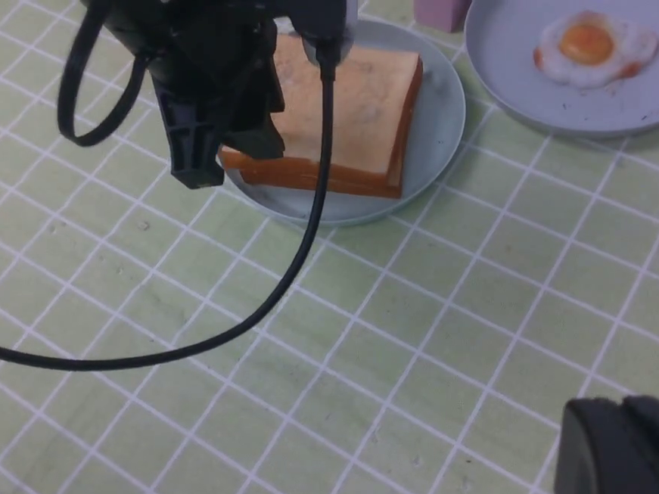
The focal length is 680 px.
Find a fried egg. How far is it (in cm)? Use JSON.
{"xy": [595, 50], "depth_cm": 51.2}
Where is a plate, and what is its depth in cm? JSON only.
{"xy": [625, 108], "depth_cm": 49.5}
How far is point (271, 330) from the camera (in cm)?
45.5
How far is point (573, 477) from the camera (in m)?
0.10
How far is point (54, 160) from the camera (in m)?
0.55
